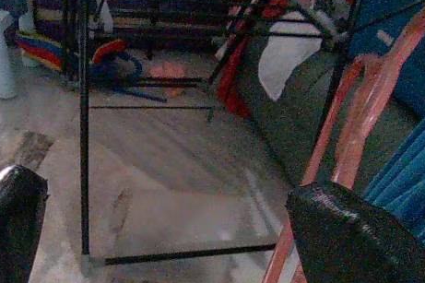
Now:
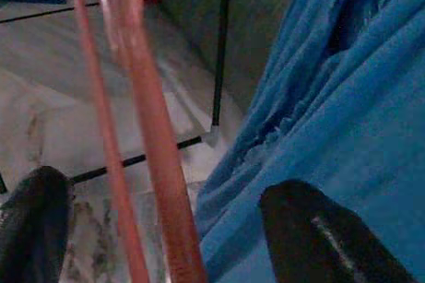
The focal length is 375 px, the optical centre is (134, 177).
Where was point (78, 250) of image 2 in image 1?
out of view
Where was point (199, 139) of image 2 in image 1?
[274, 247]
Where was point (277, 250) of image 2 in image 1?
on the gripper
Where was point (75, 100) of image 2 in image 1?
[160, 185]
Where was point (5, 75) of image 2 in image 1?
[103, 151]
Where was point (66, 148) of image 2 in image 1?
[145, 227]
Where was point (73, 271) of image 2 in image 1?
out of view
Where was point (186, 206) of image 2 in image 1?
moved
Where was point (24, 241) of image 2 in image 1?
on the gripper
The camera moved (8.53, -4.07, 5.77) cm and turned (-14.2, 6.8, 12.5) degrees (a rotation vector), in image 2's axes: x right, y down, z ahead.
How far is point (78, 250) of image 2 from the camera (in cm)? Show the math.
Same point in image 1: out of view, so can't triangulate
Depth ≈ 83.6 cm
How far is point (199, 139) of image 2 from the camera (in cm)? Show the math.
Same point in image 1: (274, 247)
Lens distortion: small
With the camera's turn undone = (274, 247) rotated by (14.2, -6.8, -12.5) degrees = (226, 127)
Shift in x = 226 − 199 = 27 px
Pixels from centre = 226 − 134 = 92 px
Depth = (focal length × move right − pixels from centre × move ahead) / shift = (375 × 8.53 − 92 × 5.77) / 27 = (3198.75 − 530.84) / 27 = 2667.91 / 27 = 98.8 cm
